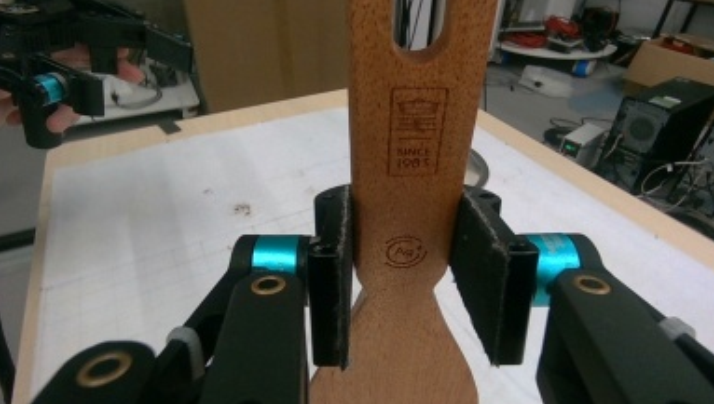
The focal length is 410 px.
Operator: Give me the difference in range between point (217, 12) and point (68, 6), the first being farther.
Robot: 137.7cm
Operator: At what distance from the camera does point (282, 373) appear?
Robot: 4.9cm
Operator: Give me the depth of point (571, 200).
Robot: 42.2cm
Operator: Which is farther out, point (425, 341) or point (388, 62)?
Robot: Point (425, 341)
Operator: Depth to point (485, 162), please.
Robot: 47.6cm
